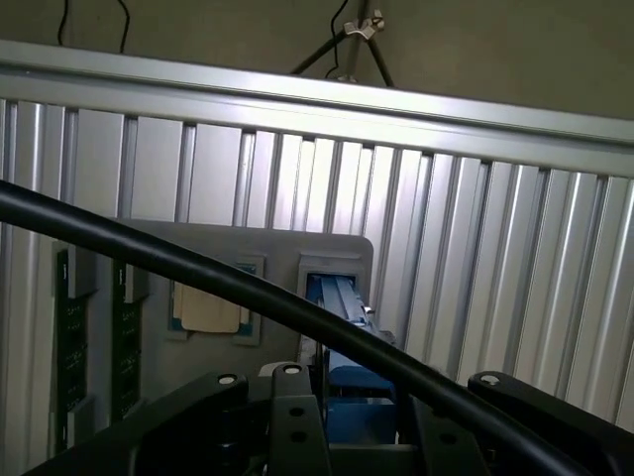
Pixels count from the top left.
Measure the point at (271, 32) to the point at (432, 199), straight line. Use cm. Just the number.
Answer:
101.5
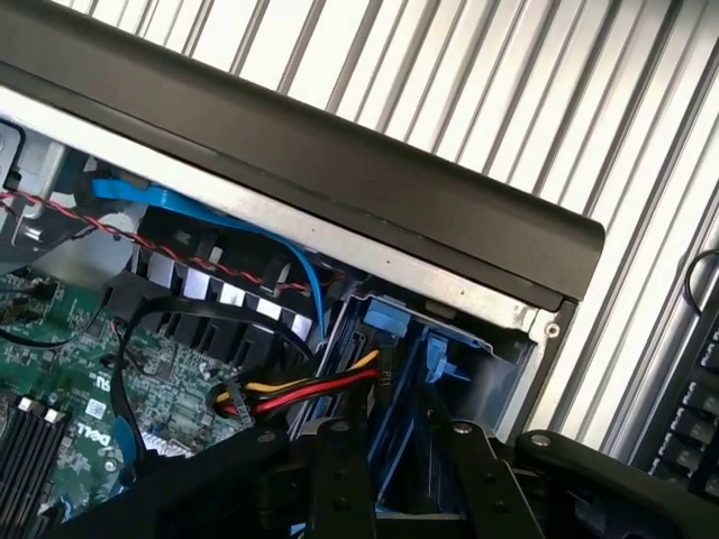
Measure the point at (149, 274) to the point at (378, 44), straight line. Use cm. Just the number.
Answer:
23.2
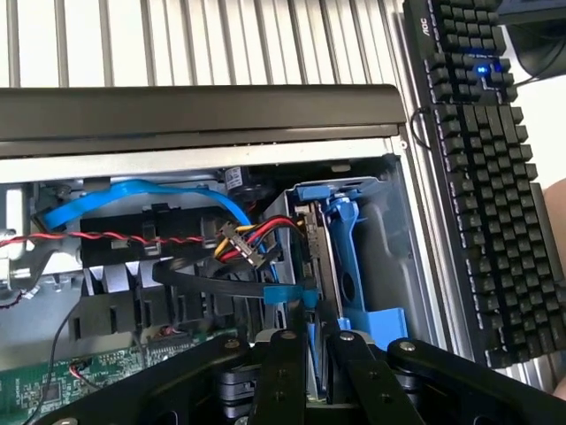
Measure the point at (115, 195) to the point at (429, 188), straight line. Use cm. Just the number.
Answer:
35.1
